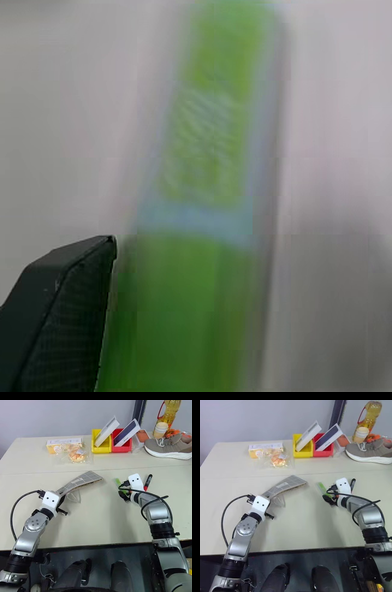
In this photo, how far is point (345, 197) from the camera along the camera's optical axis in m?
0.11

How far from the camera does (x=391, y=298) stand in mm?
101

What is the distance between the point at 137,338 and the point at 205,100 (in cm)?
5.6

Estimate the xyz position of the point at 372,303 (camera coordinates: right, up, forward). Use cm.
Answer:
(3.8, -2.3, 10.1)

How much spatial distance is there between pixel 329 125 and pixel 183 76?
0.127 feet

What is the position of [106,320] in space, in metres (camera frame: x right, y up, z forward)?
(-0.017, -0.024, 0.090)

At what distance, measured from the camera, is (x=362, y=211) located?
0.356 ft

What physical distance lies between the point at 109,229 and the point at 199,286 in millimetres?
26

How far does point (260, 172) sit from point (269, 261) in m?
0.02

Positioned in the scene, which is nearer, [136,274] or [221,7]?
[136,274]

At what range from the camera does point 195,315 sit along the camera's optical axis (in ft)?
0.28

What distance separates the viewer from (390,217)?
108 millimetres

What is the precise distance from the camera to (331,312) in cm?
10.0

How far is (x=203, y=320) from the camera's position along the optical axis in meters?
0.09

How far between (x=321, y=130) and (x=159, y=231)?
0.05 meters

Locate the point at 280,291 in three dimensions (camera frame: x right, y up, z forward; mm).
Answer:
(18, -21, 101)

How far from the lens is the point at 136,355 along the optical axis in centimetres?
8.4

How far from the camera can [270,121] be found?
11.4 cm

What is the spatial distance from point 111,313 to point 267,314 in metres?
0.03
